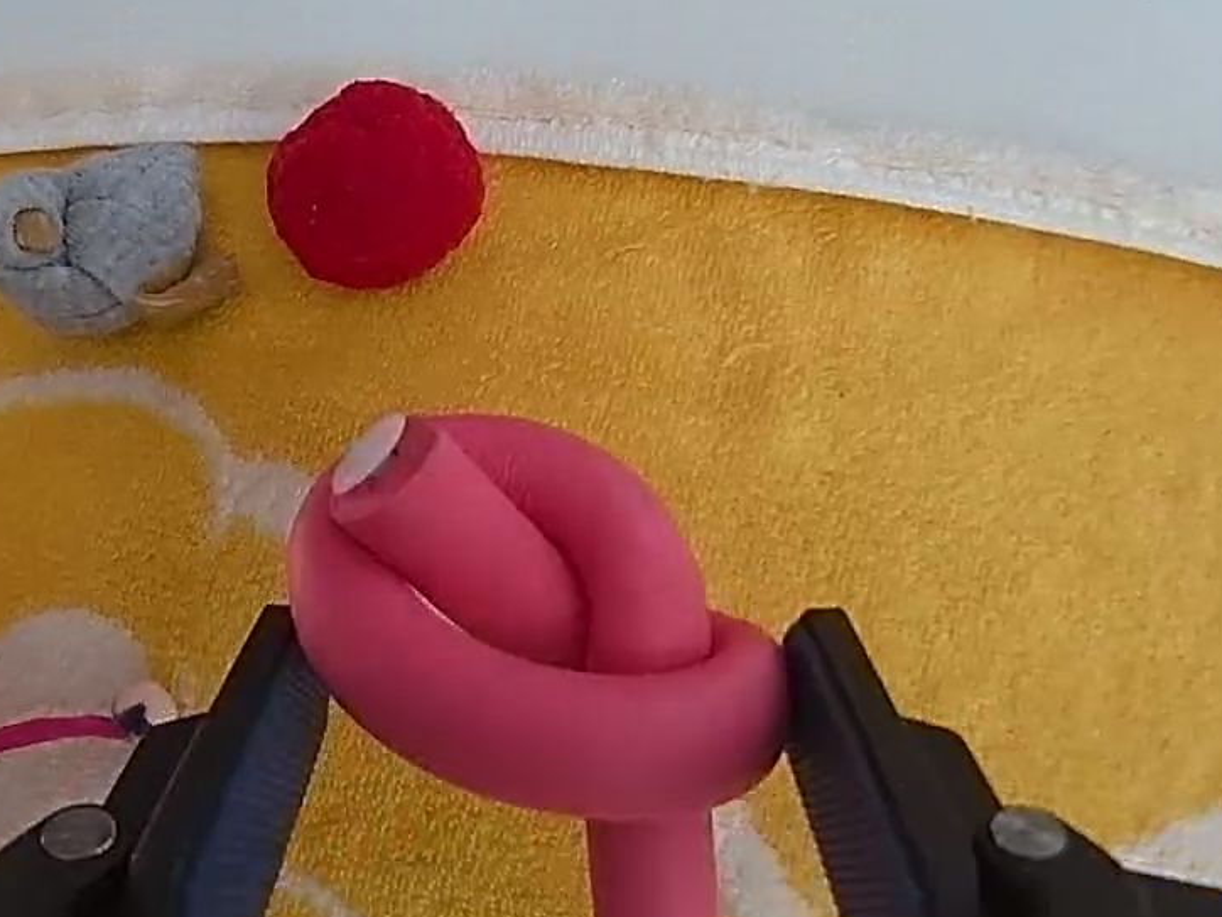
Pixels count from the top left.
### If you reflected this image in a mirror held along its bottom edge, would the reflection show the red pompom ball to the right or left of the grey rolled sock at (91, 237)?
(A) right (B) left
(A) right

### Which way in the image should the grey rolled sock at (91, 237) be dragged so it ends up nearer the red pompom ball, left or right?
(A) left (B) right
(B) right

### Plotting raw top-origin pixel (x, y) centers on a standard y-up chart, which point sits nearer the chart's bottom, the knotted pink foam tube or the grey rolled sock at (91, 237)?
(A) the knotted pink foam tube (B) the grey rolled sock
(B) the grey rolled sock

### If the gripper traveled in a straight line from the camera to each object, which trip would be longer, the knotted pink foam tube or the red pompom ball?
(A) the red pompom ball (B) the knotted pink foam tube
(A) the red pompom ball

